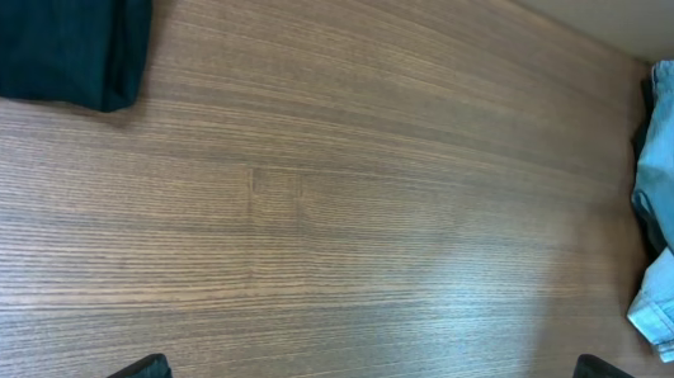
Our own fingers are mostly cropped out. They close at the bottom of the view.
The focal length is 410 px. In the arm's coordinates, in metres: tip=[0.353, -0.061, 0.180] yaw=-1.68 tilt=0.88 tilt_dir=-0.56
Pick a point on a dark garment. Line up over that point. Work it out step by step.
Dark garment: at (57, 50)
Spot straight below the gripper: (225, 365)
Offset right in the picture ≈ -0.113 m
Offset up in the picture ≈ 0.161 m
Picture right, in the arm's axes = (cos(yaw), sin(yaw)) = (cos(-1.68), sin(-1.68)) = (-0.109, -0.994)
Picture up, in the arm's axes = (-sin(yaw), cos(yaw)) = (0.994, -0.109)
Move = offset right × picture right + offset up × picture up = -0.113 × (-0.109, -0.994) + 0.161 × (0.994, -0.109) = (0.172, 0.095) m
Target = tip + move = (0.353, -0.061) + (0.172, 0.095) = (0.525, 0.034) m
Length of the move = √(0.172² + 0.095²) = 0.196 m
Lined up to begin with (within 0.02 m)? 0.196 ≥ 0.02, so no
